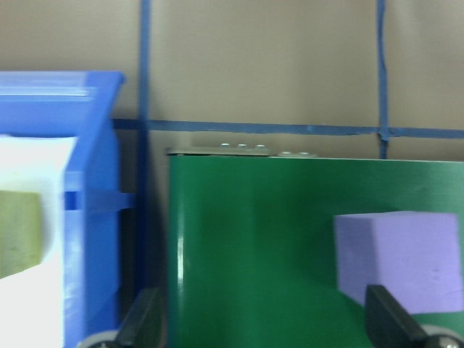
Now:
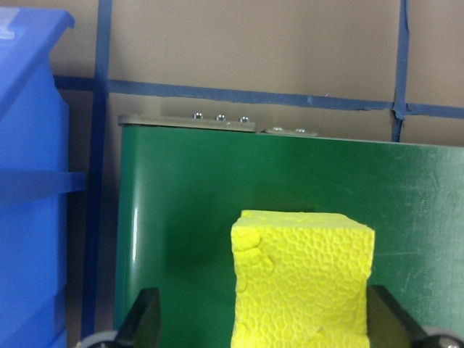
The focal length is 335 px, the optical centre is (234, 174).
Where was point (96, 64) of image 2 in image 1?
[138, 109]
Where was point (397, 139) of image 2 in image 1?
[384, 157]
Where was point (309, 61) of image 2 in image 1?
[308, 97]
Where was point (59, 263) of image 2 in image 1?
[115, 268]
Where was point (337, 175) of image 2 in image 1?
[335, 186]
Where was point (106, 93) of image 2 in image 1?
[147, 130]
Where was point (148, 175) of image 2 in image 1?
[190, 193]
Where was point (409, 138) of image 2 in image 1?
[394, 155]
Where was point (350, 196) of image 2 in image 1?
[346, 202]
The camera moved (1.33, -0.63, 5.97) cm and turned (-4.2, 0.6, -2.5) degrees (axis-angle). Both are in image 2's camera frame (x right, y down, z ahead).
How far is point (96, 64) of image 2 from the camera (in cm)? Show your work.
Same point in image 1: (138, 109)
Lens distortion: small
Corrected for the turn = (138, 109) rotated by (4.2, -0.6, 2.5) degrees = (136, 79)
Shift in x = 136 - 96 = 40 px
Pixels from centre = 136 - 234 = -98 px
Depth = (focal length * move right - pixels from centre * move ahead) / shift = (335 * 1.33 - (-98) * 5.97) / 40 = (445.55 - (-585.06)) / 40 = 1030.61 / 40 = 25.8 cm
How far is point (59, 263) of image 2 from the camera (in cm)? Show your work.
Same point in image 1: (115, 268)
Lens distortion: small
Corrected for the turn = (115, 268) rotated by (4.2, -0.6, 2.5) degrees = (110, 237)
Shift in x = 110 - 59 = 51 px
Pixels from centre = 110 - 234 = -124 px
Depth = (focal length * move right - pixels from centre * move ahead) / shift = (335 * 1.33 - (-124) * 5.97) / 51 = (445.55 - (-740.28)) / 51 = 1185.83 / 51 = 23.3 cm
